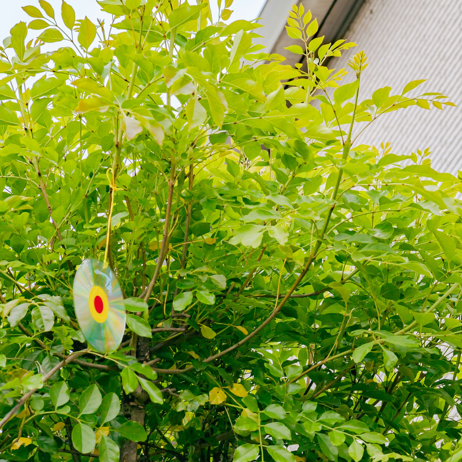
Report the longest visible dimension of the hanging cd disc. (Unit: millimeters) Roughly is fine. 116 millimetres
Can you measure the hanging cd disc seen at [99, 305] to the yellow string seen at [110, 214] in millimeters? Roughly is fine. 114 millimetres
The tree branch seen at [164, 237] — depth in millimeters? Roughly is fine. 1196 millimetres
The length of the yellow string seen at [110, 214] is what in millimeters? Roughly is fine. 116 millimetres
